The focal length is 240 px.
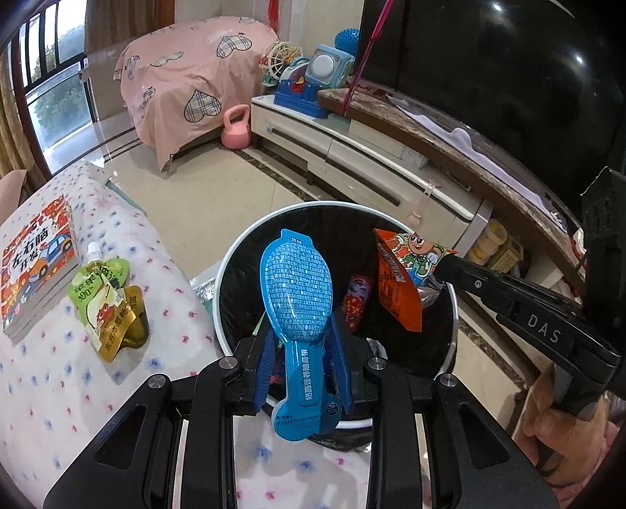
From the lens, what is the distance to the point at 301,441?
0.429 feet

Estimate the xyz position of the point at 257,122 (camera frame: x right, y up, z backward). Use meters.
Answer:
(-0.227, 0.705, -1.113)

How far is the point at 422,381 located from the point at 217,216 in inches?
37.92

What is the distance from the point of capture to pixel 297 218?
235 millimetres

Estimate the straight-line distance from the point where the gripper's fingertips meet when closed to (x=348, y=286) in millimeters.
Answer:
169

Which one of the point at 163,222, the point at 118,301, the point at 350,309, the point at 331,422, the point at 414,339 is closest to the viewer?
the point at 331,422

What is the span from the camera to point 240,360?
81 millimetres

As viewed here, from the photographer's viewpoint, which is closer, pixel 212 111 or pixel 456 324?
pixel 456 324

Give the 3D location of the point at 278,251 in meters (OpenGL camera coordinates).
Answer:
(-0.011, 0.003, -0.114)

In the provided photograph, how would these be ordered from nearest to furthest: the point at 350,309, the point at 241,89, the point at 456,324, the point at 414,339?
the point at 456,324, the point at 414,339, the point at 350,309, the point at 241,89

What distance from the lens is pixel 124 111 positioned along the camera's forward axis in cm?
200.6

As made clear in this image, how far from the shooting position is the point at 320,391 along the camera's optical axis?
0.096 meters

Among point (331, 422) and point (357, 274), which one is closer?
point (331, 422)

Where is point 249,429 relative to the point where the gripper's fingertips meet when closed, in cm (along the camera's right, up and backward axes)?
(-3.5, -8.3, -0.1)

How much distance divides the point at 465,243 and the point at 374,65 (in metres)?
0.774

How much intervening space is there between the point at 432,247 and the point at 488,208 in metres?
0.721

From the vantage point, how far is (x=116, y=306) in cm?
13.8

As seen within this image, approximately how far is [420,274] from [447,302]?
0.077 m

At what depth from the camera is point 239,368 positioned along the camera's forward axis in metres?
0.075

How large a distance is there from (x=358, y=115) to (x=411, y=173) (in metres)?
0.268

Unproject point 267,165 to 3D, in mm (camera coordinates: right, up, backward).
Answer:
(-171, 473, -1176)

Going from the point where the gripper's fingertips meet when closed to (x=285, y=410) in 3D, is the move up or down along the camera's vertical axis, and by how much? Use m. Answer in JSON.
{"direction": "down", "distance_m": 0.029}

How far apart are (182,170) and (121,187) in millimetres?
383

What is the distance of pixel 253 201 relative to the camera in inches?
39.34

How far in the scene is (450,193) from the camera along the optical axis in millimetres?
651

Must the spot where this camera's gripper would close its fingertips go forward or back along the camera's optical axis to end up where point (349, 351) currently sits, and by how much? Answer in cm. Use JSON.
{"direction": "back", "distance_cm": 4.5}
